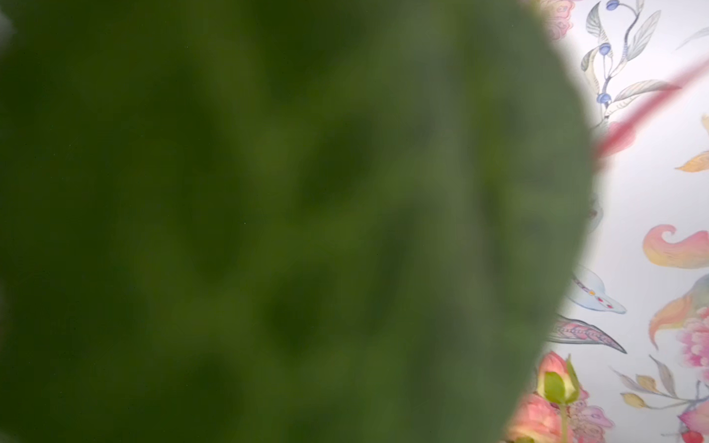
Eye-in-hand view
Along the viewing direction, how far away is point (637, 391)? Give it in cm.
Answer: 53.3
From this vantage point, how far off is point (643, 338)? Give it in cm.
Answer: 52.1
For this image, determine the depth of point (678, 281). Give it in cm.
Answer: 49.5
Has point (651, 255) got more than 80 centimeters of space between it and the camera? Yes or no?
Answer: No
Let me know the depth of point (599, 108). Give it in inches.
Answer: 20.3
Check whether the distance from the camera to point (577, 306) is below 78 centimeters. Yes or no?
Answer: Yes
